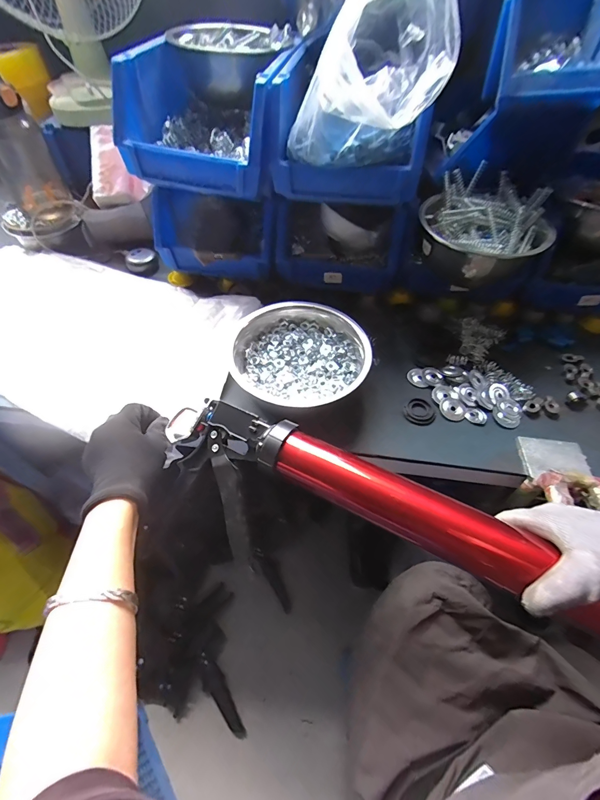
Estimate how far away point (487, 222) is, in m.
0.490
